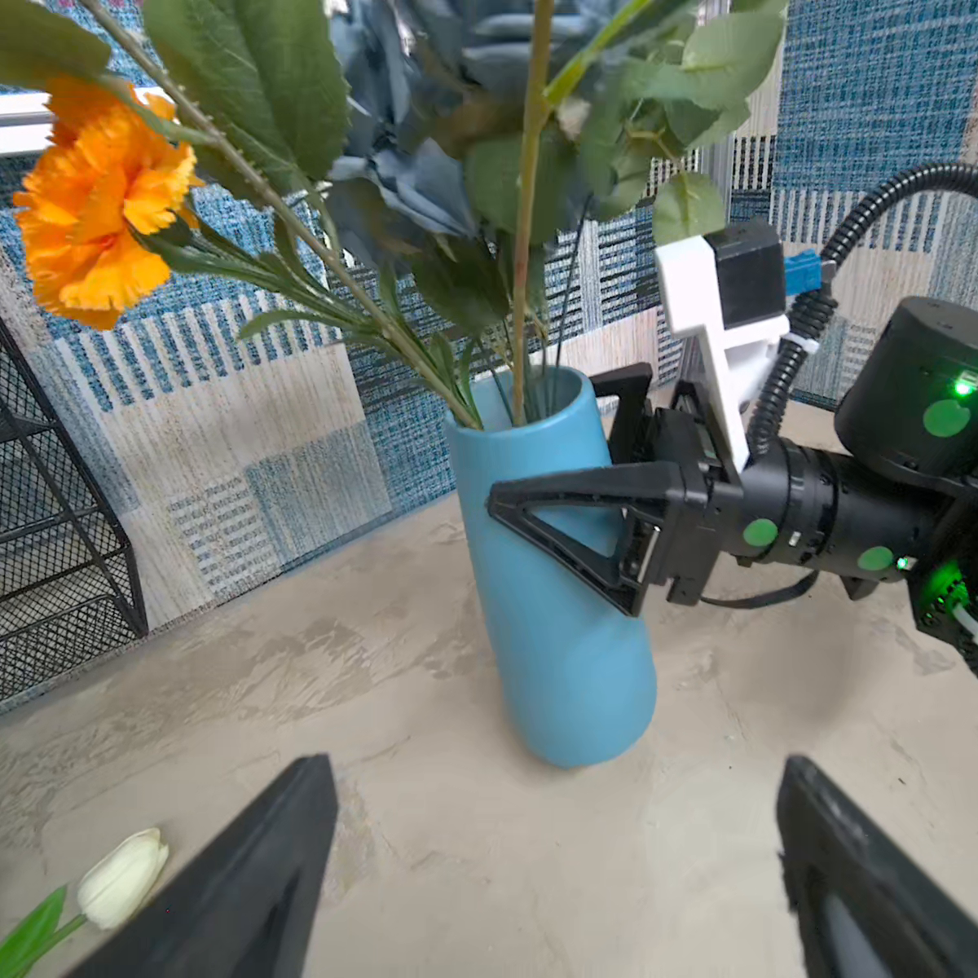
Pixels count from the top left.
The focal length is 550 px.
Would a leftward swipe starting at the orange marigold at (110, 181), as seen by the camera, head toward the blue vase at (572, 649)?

no

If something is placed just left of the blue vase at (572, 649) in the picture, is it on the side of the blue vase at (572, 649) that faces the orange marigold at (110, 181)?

yes

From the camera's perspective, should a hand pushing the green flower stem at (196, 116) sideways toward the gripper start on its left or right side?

left

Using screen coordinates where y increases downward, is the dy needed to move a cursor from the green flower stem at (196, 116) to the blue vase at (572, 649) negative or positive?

positive

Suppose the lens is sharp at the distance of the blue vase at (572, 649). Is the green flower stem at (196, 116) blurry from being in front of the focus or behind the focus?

in front of the focus

